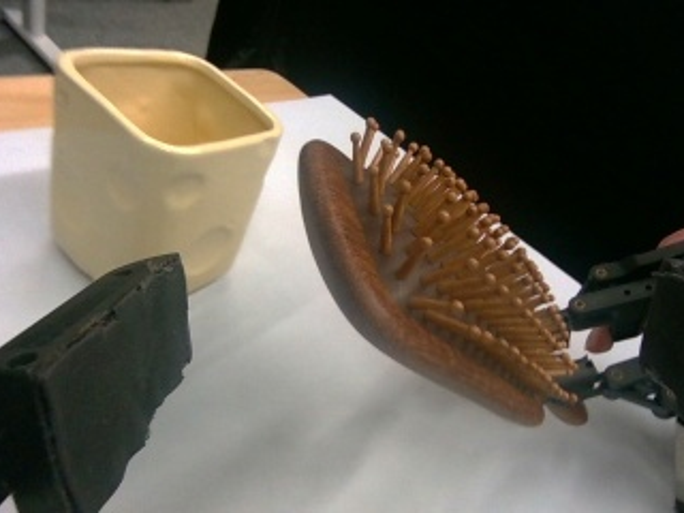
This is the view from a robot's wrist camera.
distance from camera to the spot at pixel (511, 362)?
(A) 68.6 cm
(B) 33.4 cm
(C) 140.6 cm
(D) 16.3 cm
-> (D) 16.3 cm
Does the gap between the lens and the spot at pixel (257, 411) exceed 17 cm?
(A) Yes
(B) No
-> (A) Yes
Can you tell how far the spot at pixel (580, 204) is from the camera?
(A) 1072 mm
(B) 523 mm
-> (A) 1072 mm
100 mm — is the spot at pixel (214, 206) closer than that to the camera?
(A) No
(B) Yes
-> (A) No
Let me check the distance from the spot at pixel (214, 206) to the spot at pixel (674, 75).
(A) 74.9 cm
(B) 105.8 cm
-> (B) 105.8 cm
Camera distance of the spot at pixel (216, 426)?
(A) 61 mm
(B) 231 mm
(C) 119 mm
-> (B) 231 mm
